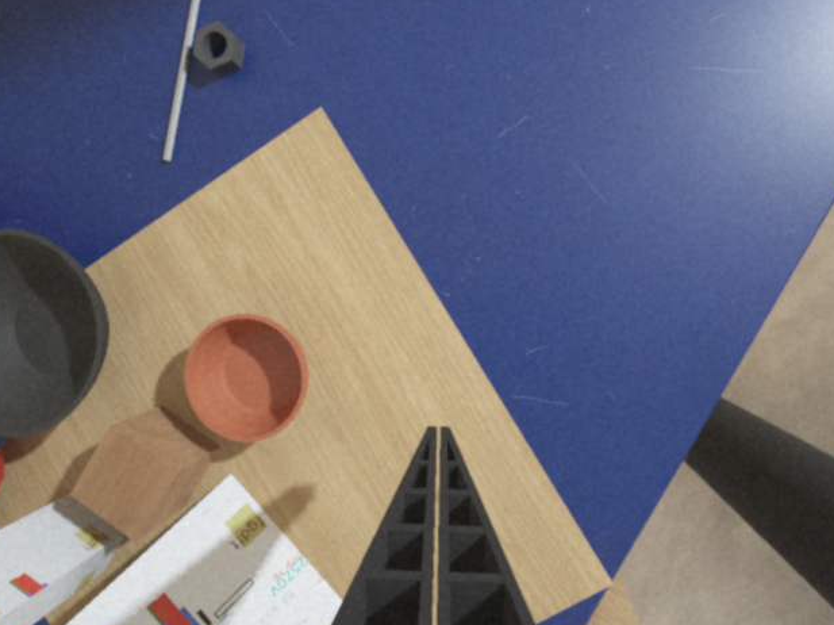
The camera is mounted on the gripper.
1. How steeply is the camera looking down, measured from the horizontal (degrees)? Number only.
81
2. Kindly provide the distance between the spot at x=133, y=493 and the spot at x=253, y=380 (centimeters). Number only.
7
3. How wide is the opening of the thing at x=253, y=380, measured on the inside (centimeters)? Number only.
5
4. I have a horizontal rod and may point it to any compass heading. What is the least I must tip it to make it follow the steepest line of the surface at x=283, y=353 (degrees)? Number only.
0
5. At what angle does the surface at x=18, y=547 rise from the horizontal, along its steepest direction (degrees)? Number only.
90
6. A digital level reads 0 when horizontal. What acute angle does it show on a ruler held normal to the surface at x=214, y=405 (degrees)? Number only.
19
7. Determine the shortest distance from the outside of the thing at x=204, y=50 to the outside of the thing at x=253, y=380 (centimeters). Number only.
11
